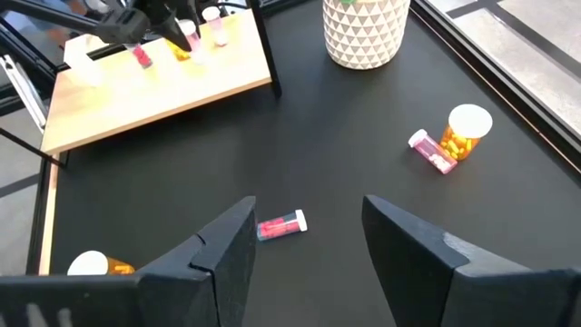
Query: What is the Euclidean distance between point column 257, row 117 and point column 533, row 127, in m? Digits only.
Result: 0.397
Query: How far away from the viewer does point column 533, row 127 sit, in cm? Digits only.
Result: 39.6
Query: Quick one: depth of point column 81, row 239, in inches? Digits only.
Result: 17.2
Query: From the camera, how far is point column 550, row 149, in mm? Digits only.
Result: 377
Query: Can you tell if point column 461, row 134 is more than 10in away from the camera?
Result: Yes
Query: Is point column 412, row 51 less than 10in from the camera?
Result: No
